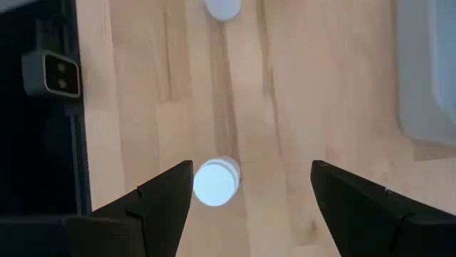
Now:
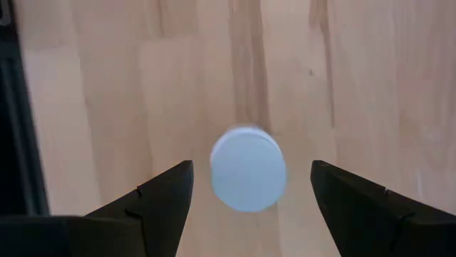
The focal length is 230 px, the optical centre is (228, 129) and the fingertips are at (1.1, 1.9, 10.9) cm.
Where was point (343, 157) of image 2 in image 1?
[289, 178]
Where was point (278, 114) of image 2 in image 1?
[244, 151]
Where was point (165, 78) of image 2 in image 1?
[171, 129]
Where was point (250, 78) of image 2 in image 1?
[226, 129]
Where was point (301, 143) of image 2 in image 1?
[260, 169]
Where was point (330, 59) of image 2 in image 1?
[276, 115]
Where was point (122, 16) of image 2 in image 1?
[146, 89]
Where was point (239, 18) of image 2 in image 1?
[218, 90]
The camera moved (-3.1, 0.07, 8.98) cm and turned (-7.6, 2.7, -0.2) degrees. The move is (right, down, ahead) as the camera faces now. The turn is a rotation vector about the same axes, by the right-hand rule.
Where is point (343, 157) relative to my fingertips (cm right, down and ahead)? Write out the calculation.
Match in image 1: (289, 178)
Lens distortion: small
Corrected for the turn = (289, 178) rotated by (7.6, -2.7, 0.2) degrees = (276, 147)
Shift in x = 276 - 343 = -67 px
Pixels from centre = 276 - 228 = 48 px
Depth = (focal length × move right - pixels from centre × move ahead) / shift = (230 × (-3.1) - 48 × 8.98) / (-67) = (-713 - 431.04) / (-67) = -1144.04 / (-67) = 17.1 cm
Right of the camera = (x - centre x) × depth / focal length = (343 - 228) × 17.1 / 230 = 8.6 cm
Down from the camera = (y - centre y) × depth / focal length = (157 - 129) × 17.1 / 230 = 2.1 cm
Offset = (right, down, depth) - fingertips = (8.6, 2.1, 17.1) - (1.1, 1.9, 10.9) = (7.5, 0.2, 6.2) cm
If I closed now, would that point be between the fingertips? no
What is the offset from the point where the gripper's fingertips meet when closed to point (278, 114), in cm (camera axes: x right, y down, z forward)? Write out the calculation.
Match in image 1: (244, 151)
Lens distortion: small
Corrected for the turn = (244, 151) rotated by (7.6, -2.7, 0.2) degrees = (233, 120)
Shift in x = 233 - 278 = -45 px
Pixels from centre = 233 - 228 = 5 px
Depth = (focal length × move right - pixels from centre × move ahead) / shift = (230 × (-3.1) - 5 × 8.98) / (-45) = (-713 - 44.9) / (-45) = -757.9 / (-45) = 16.8 cm
Right of the camera = (x - centre x) × depth / focal length = (278 - 228) × 16.8 / 230 = 3.7 cm
Down from the camera = (y - centre y) × depth / focal length = (114 - 129) × 16.8 / 230 = -1.1 cm
Offset = (right, down, depth) - fingertips = (3.7, -1.1, 16.8) - (1.1, 1.9, 10.9) = (2.6, -3.0, 5.9) cm
If I closed now, would that point be between the fingertips? no
